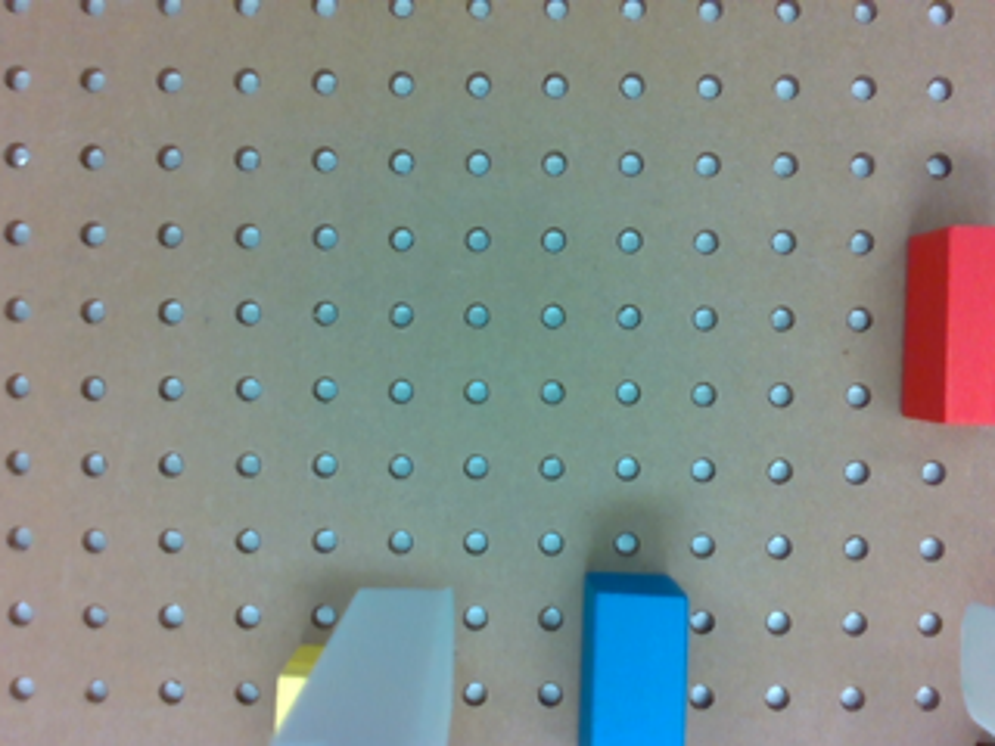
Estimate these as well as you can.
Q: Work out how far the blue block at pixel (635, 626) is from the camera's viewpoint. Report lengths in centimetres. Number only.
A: 28.3
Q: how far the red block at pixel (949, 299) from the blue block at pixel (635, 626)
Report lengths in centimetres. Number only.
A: 13.3
